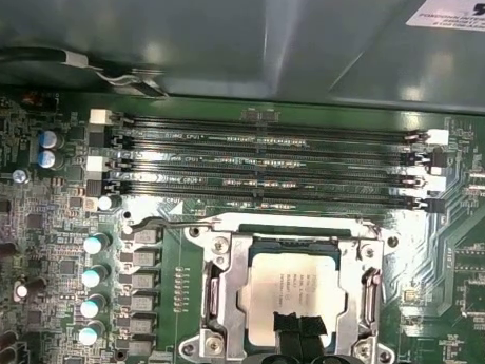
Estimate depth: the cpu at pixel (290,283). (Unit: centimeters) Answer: 19 cm
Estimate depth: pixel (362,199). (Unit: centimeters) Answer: 20 cm
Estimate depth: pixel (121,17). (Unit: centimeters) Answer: 11 cm
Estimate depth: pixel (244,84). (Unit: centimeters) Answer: 17 cm
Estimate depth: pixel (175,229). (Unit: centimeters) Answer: 20 cm
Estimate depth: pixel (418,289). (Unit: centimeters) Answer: 20 cm
